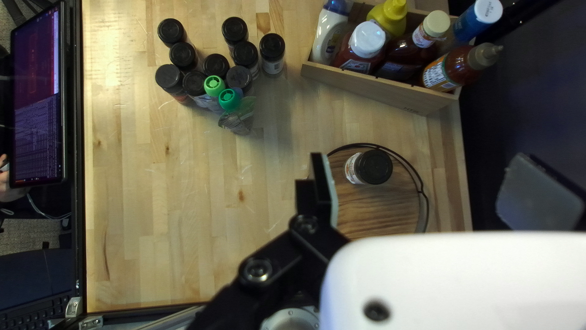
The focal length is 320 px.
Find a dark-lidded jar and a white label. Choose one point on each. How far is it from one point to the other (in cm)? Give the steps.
Dark-lidded jar: pixel (168, 76), depth ~ 53.8 cm
White label: pixel (359, 67), depth ~ 57.7 cm
Offset across the image ~ 32.9 cm
Depth offset = 57.7 - 53.8 = 3.9 cm
Distance = sqrt(offset across the image**2 + depth offset**2) = sqrt(32.9**2 + 3.9**2) = 33.1 cm
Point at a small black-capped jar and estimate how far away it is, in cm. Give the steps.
Location: (171, 32)
Edges: (159, 36), (183, 27)
Span in the image = sqrt((183 - 159)**2 + (36 - 27)**2) = 26 px
Physical span ~ 4.4 cm
Depth = focal length * physical span / span in the image = 320 * 4.4 / 26 = 54.2 cm
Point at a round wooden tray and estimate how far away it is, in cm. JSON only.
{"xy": [379, 211], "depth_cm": 62.0}
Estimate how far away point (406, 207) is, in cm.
62.6
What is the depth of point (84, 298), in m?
0.610
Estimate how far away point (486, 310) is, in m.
0.063
